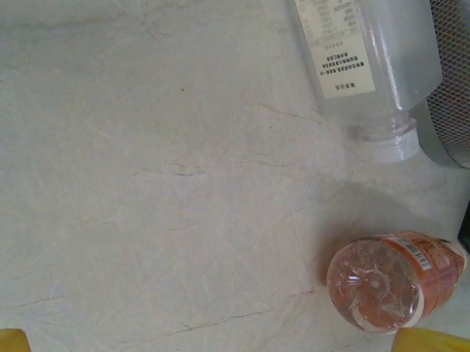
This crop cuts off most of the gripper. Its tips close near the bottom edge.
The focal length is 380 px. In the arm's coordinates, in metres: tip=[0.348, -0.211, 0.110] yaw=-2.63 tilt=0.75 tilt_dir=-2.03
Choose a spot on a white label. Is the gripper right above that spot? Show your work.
White label: at (358, 40)
Going straight down, the gripper lands at: (82, 279)
Gap right in the image ≈ 0.127 m
Gap up in the image ≈ 0.113 m
Image right, in the arm's axes = (cos(yaw), sin(yaw)) = (cos(-2.63), sin(-2.63)) = (-0.872, -0.490)
Image up, in the arm's axes = (-sin(yaw), cos(yaw)) = (0.490, -0.872)
Move = gap right · image right + gap up · image up = 0.127 · (-0.872, -0.490) + 0.113 · (0.490, -0.872) = (-0.055, -0.161) m
Target = tip + move = (0.348, -0.211) + (-0.055, -0.161) = (0.293, -0.372) m
Length of the move = √((-0.055)² + (-0.161)²) = 0.170 m
Lined up (within 0.02 m)? 0.170 ≥ 0.02, so no
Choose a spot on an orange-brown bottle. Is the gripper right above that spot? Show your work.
Orange-brown bottle: at (392, 282)
Going straight down, the gripper lands at: (82, 279)
Gap right in the image ≈ 0.157 m
Gap up in the image ≈ -0.016 m
Image right, in the arm's axes = (cos(yaw), sin(yaw)) = (cos(-2.63), sin(-2.63)) = (-0.872, -0.490)
Image up, in the arm's axes = (-sin(yaw), cos(yaw)) = (0.490, -0.872)
Move = gap right · image right + gap up · image up = 0.157 · (-0.872, -0.490) + (-0.016) · (0.490, -0.872) = (-0.145, -0.063) m
Target = tip + move = (0.348, -0.211) + (-0.145, -0.063) = (0.203, -0.274) m
Length of the move = √((-0.145)² + (-0.063)²) = 0.158 m
Lined up (within 0.02 m)? 0.158 ≥ 0.02, so no
